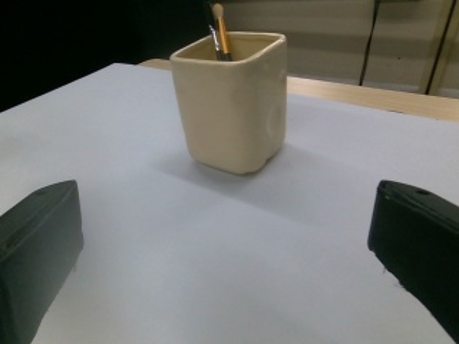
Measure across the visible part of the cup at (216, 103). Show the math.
True span ≈ 9.7 cm
Edges: (178, 103), (286, 103)
Apparent span = 286 - 178 = 108 px
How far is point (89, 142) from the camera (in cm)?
39.9
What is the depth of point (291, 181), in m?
0.28
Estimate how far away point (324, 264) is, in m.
0.21
